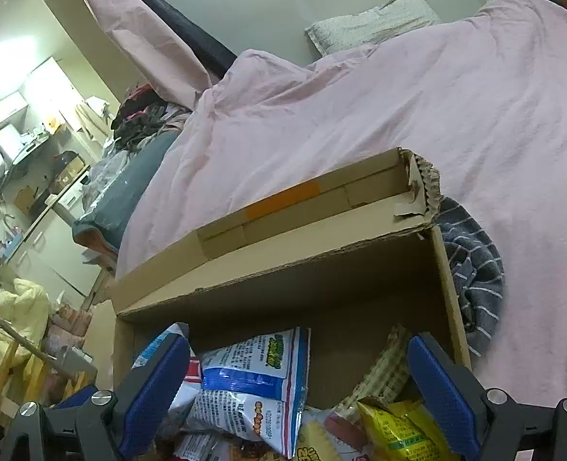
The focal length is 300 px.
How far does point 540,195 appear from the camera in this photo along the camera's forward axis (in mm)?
231

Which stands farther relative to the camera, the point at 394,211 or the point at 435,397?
the point at 394,211

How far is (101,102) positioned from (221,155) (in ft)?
9.14

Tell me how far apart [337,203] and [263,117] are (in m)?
0.56

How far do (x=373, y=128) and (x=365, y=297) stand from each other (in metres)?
0.37

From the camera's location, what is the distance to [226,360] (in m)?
0.20

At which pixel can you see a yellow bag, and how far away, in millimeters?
[406,454], 115 millimeters

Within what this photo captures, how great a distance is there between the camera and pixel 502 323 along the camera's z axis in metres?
0.19

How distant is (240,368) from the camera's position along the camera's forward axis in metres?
0.19

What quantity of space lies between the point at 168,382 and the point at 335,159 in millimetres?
476

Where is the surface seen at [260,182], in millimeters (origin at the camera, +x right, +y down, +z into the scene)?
(-44, -91, 560)

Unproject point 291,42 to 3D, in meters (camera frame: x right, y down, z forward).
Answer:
(0.029, -0.957, 1.278)

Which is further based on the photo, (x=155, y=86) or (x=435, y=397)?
(x=155, y=86)

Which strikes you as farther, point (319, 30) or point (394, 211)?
point (319, 30)

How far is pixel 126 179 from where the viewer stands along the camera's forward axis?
0.58 metres

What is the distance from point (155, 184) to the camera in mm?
575

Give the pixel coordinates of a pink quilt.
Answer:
(550,152)

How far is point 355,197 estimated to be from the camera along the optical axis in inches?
12.46

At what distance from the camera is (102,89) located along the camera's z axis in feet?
8.25
